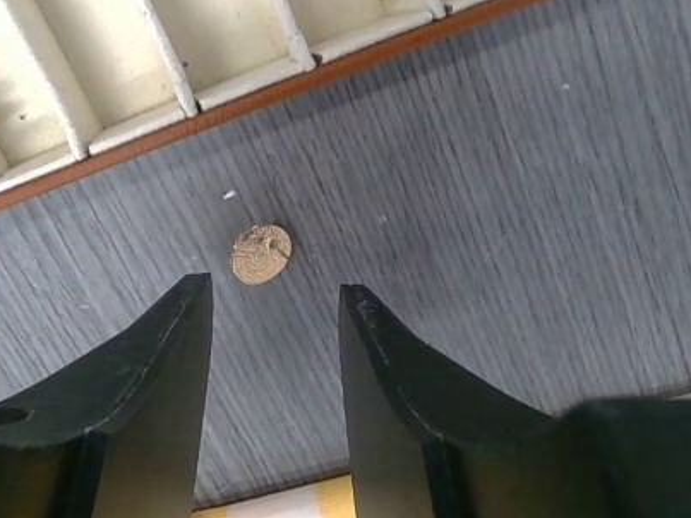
measured depth of the spot at pixel (30, 347) = 17.3 cm.
the spot at pixel (566, 361) to the spot at pixel (96, 403) straight line = 12.9 cm.
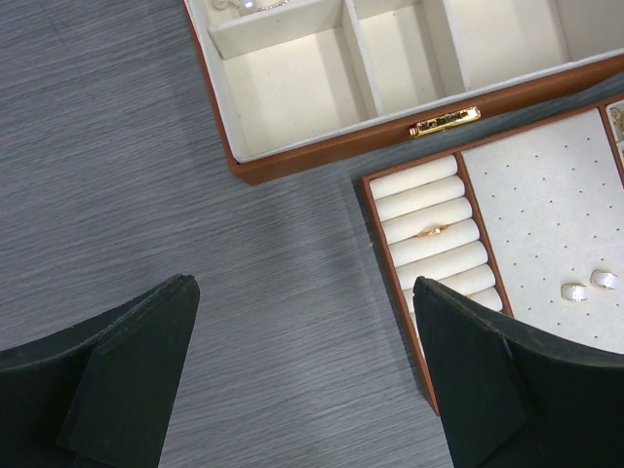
measured depth of the spot at pixel (405, 327) = 24.0 cm.
the spot at pixel (405, 327) to the spot at pixel (222, 135) straight line = 15.7 cm.
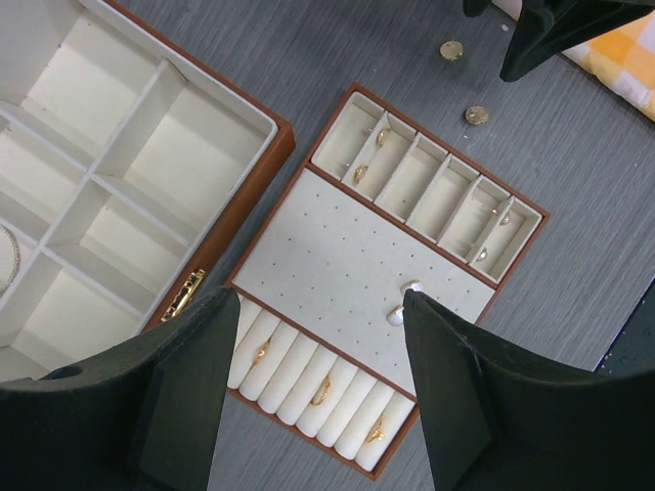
measured depth of the spot at pixel (397, 107) = 27.7 cm.
the spot at pixel (136, 204) to the spot at pixel (315, 456) straight line = 21.0 cm.
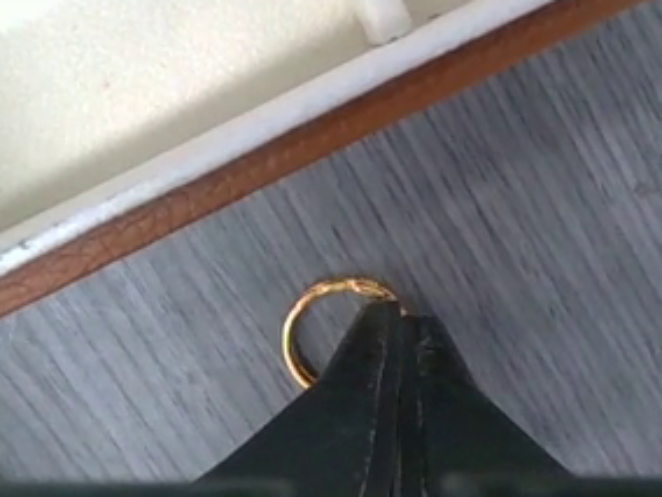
measured depth of the spot at pixel (392, 234) = 14.8 cm.
the spot at pixel (392, 234) to the spot at pixel (472, 292) straight line = 1.6 cm.
